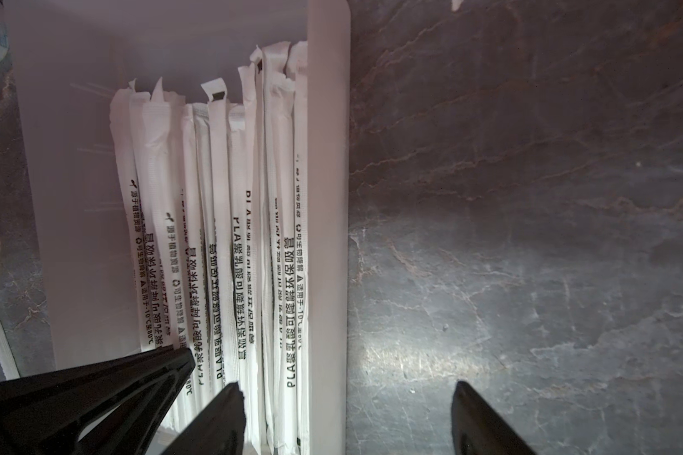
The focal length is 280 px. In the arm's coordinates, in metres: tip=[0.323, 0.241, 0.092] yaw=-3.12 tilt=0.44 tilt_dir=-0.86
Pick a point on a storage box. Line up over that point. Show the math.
Storage box: pixel (86, 43)
Going straight down, the gripper lands at: (383, 313)
Offset right in the image ≈ -0.192 m
Offset up in the image ≈ 0.156 m
Image right, in the arm's axes = (cos(yaw), sin(yaw)) = (cos(-3.12), sin(-3.12)) = (-1.000, -0.022)
Image up, in the arm's axes = (-sin(yaw), cos(yaw)) = (0.022, -1.000)
Move = offset right · image right + offset up · image up = -0.192 · (-1.000, -0.022) + 0.156 · (0.022, -1.000) = (0.195, -0.152) m
Goal = tip + move = (0.323, 0.241) + (0.195, -0.152) = (0.518, 0.089) m
Length of the move = √(0.195² + (-0.152)²) = 0.247 m
Lined up before the move (within 0.02 m)? 0.247 ≥ 0.02, so no
